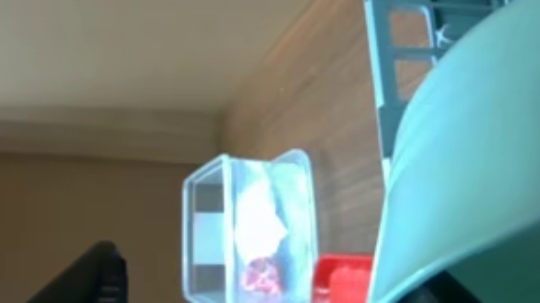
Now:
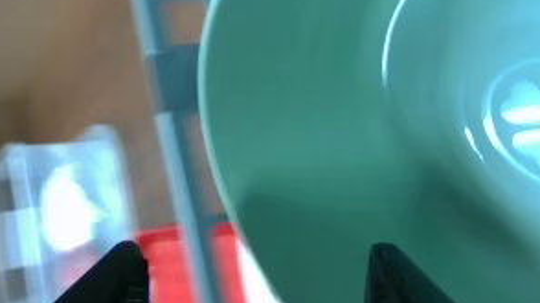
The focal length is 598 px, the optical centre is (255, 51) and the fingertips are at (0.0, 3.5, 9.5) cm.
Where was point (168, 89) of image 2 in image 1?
[389, 138]
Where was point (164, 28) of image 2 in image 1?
[393, 84]
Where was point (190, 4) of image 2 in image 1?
[417, 64]
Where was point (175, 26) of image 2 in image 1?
[401, 82]
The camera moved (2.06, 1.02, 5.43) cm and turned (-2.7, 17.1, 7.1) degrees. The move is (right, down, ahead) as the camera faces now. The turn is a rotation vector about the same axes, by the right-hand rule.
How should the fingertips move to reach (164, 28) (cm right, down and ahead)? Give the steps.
Same point in image 1: (393, 84)
Lens distortion: small
Corrected for the turn = (393, 84) rotated by (2.7, -17.1, -7.1) degrees = (214, 49)
Parallax in x = 214 - 164 = 50 px
Pixels from centre = 214 - 255 = -41 px
Depth = (focal length * move right - pixels from centre * move ahead) / parallax = (598 * 2.06 - (-41) * 5.43) / 50 = (1231.88 - (-222.63)) / 50 = 1454.51 / 50 = 29.1 cm
Right of the camera = (x - centre x) * depth / focal length = (164 - 255) * 29.1 / 598 = -4.4 cm
Down from the camera = (y - centre y) * depth / focal length = (28 - 51) * 29.1 / 598 = -1.1 cm
From the fingertips = (right, down, depth) - fingertips = (-4.4, -1.1, 29.1) - (0.0, 3.5, 9.5) = (-4.4, -4.6, 19.6) cm
Between the fingers? no
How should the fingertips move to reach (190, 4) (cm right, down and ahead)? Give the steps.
Same point in image 1: (417, 64)
Lens distortion: small
Corrected for the turn = (417, 64) rotated by (2.7, -17.1, -7.1) degrees = (234, 27)
Parallax in x = 234 - 190 = 44 px
Pixels from centre = 234 - 255 = -21 px
Depth = (focal length * move right - pixels from centre * move ahead) / parallax = (598 * 2.06 - (-21) * 5.43) / 44 = (1231.88 - (-114.03)) / 44 = 1345.91 / 44 = 30.6 cm
Right of the camera = (x - centre x) * depth / focal length = (190 - 255) * 30.6 / 598 = -3.3 cm
Down from the camera = (y - centre y) * depth / focal length = (4 - 51) * 30.6 / 598 = -2.4 cm
From the fingertips = (right, down, depth) - fingertips = (-3.3, -2.4, 30.6) - (0.0, 3.5, 9.5) = (-3.3, -5.9, 21.1) cm
Between the fingers? no
